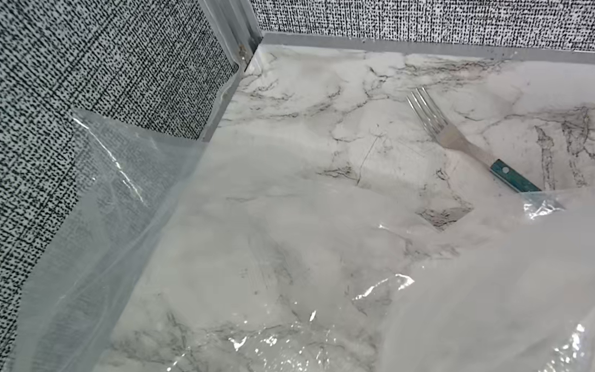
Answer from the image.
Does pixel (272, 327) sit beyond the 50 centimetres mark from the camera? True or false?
false

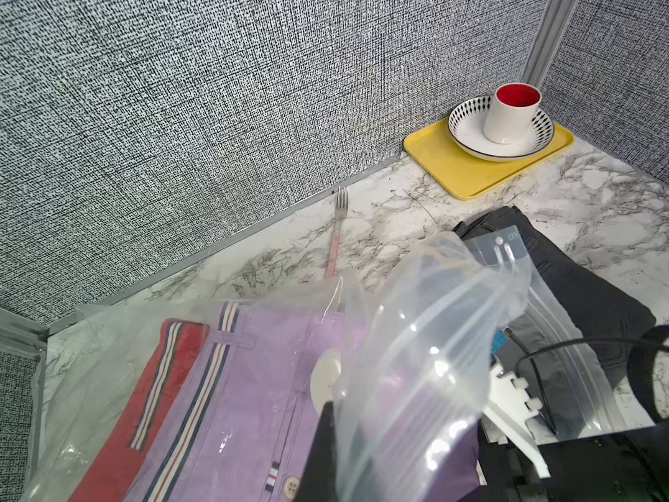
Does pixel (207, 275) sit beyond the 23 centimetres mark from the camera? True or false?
true

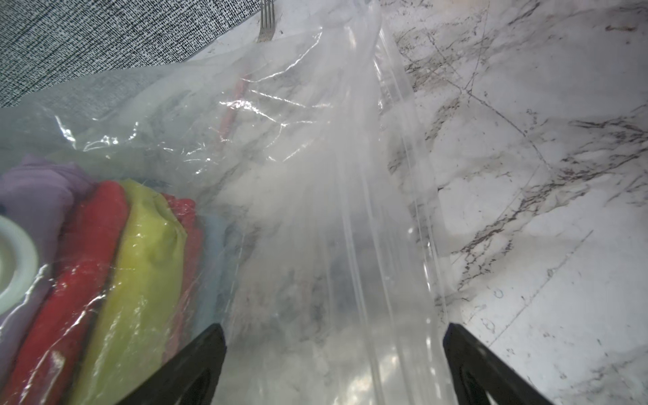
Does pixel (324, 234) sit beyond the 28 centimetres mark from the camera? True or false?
false

